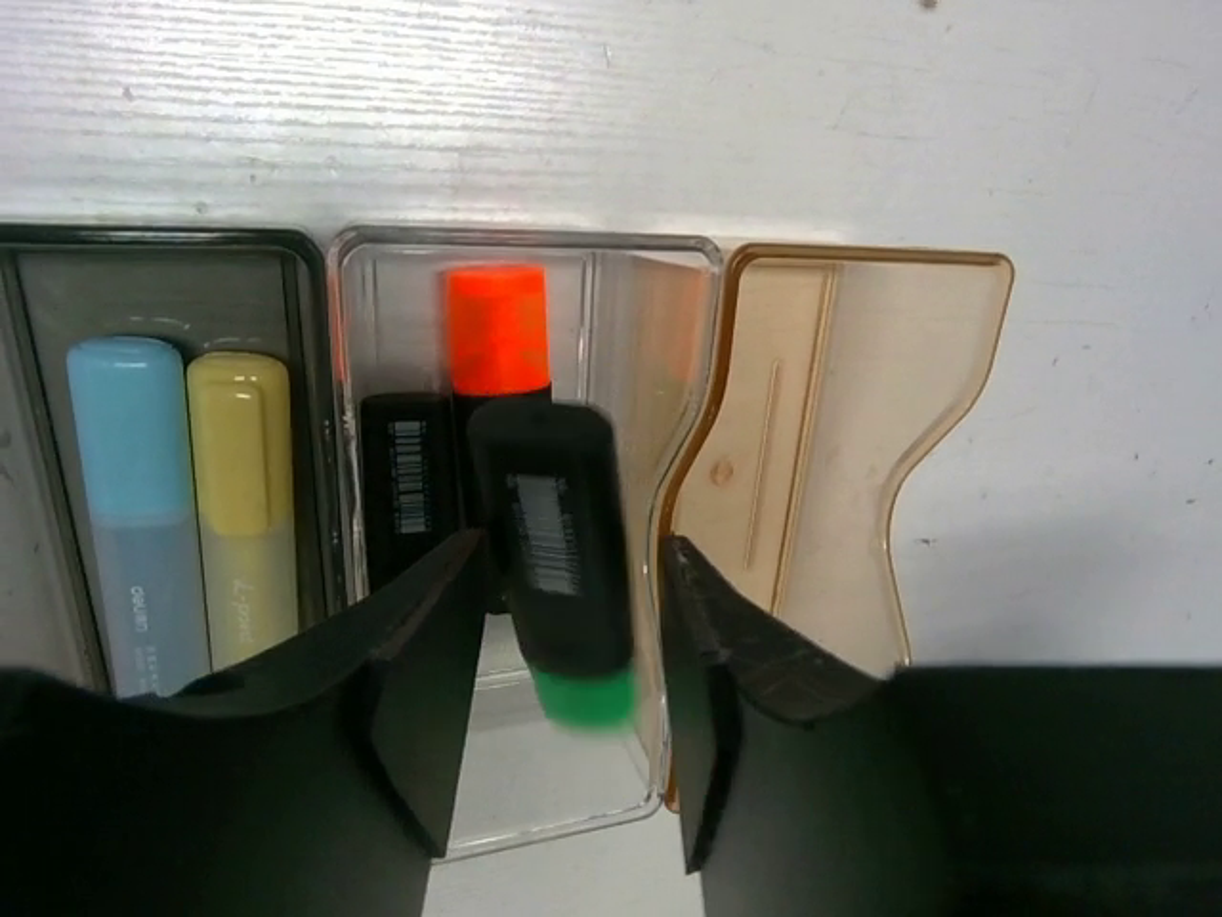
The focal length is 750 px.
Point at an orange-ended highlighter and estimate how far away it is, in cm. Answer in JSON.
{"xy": [497, 325], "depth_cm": 19.2}
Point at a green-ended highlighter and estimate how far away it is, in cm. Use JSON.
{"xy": [545, 497], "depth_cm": 13.0}
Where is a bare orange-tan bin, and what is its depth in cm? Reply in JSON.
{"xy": [841, 421], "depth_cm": 26.6}
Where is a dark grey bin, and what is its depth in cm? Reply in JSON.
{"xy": [153, 239], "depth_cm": 18.0}
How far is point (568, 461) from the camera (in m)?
0.13
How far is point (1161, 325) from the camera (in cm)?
29.8
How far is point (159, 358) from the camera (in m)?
0.18
